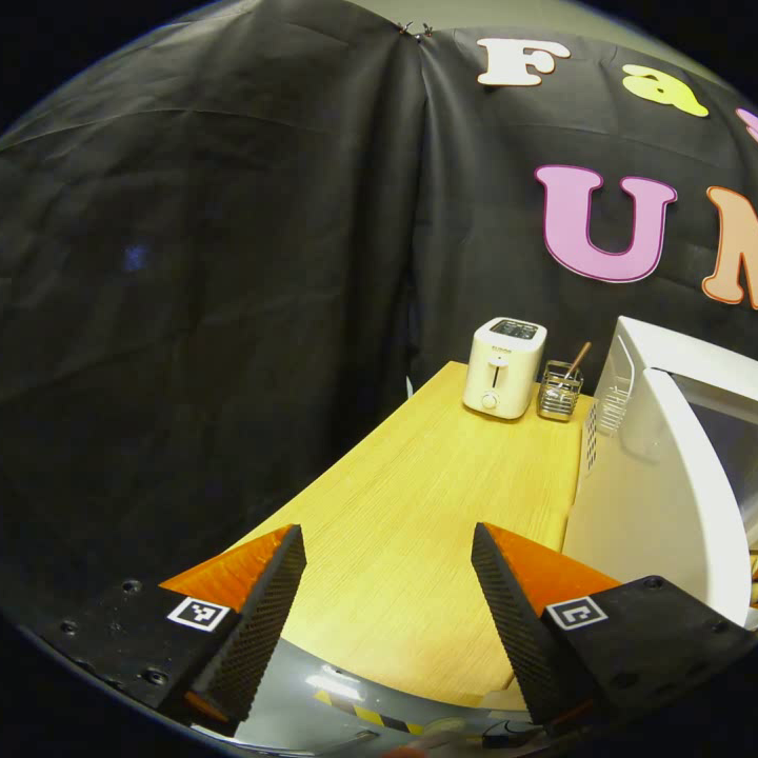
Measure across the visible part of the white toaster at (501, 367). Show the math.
True size ~ 12.6 cm
Endpoints: (468, 359), (535, 376)
Size in pixels = sqrt((535 - 468)**2 + (376 - 359)**2) = 69 px
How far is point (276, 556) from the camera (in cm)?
10.5
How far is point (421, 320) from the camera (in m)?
0.859
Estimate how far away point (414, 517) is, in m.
0.383
